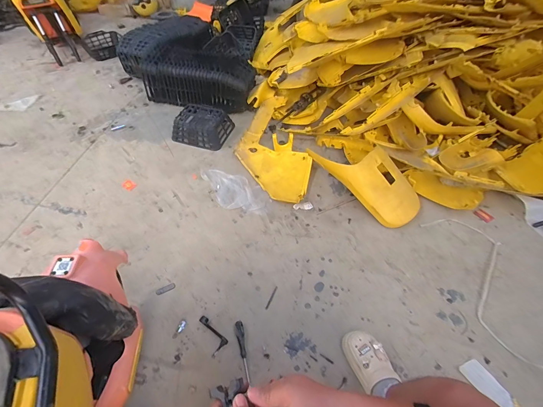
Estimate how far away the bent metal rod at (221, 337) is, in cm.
94.3
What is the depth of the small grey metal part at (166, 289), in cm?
105.7
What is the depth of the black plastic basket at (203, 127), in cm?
161.2
